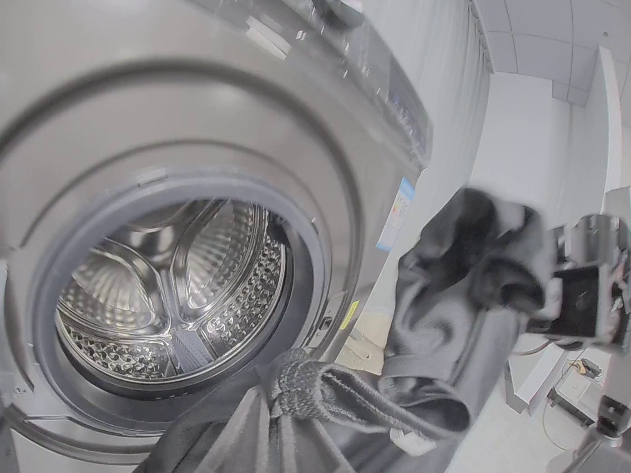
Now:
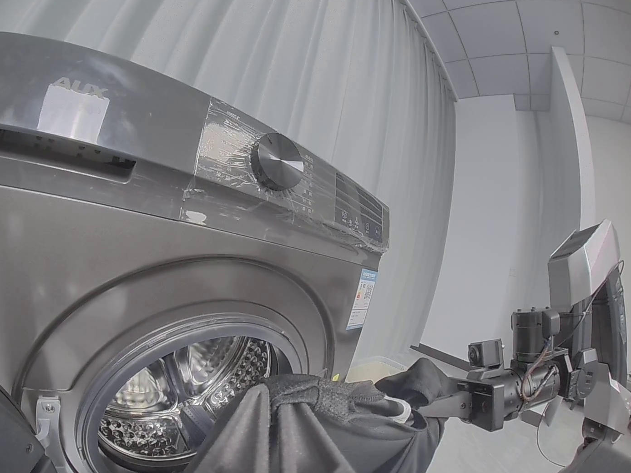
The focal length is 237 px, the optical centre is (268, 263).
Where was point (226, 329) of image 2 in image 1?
[247, 190]
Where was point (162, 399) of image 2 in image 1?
[154, 321]
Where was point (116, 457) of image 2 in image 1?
[86, 370]
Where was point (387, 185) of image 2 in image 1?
hidden
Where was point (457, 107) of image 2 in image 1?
[493, 79]
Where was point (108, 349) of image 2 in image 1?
[78, 182]
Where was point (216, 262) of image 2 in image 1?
[248, 90]
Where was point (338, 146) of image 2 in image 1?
hidden
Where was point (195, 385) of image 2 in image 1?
[191, 309]
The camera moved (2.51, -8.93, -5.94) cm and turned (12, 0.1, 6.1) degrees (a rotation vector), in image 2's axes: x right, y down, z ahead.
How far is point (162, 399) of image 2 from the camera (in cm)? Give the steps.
In image 1: (154, 321)
Lens distortion: too large to triangulate
Estimated depth ≈ 52.8 cm
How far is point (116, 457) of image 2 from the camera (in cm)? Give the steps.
In image 1: (86, 370)
Lens distortion: too large to triangulate
Estimated depth ≈ 24.5 cm
